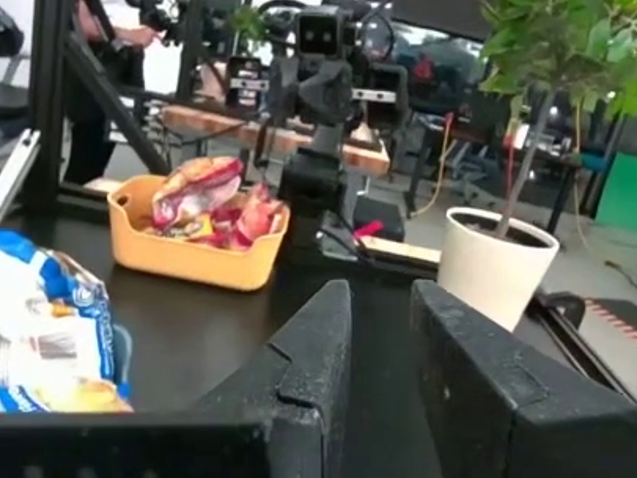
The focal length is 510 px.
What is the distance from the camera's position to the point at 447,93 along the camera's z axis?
156.61 inches

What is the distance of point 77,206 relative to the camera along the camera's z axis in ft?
2.333

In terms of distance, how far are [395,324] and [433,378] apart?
1.760ft

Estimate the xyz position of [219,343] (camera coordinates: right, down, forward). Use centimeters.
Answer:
(-9.5, 10.0, 50.3)

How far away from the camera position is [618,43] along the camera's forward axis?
46.6cm

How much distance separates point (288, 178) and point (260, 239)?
0.459ft

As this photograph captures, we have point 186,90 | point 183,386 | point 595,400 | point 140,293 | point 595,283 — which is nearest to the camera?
point 595,400

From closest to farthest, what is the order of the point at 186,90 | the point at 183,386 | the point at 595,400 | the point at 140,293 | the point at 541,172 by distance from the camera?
the point at 595,400, the point at 183,386, the point at 140,293, the point at 186,90, the point at 541,172

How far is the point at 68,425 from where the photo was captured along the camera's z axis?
36 millimetres

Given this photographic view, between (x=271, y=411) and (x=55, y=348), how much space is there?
0.267 m

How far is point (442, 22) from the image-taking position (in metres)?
3.873

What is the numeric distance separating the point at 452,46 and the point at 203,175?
3.760 meters

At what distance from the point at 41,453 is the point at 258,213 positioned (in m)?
0.595

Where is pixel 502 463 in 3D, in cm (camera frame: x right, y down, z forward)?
(2.2, 2.7, 6.2)

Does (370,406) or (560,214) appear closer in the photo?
(370,406)

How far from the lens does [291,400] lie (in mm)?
61

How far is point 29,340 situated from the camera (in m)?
0.280

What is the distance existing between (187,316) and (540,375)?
0.501 metres

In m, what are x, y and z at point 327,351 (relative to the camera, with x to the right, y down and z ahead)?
(0.001, 0.016, 0.074)

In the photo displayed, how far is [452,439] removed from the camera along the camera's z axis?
0.080 metres

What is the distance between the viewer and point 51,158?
0.687 metres

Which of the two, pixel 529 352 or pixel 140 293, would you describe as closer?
pixel 529 352

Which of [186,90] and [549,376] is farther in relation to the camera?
[186,90]
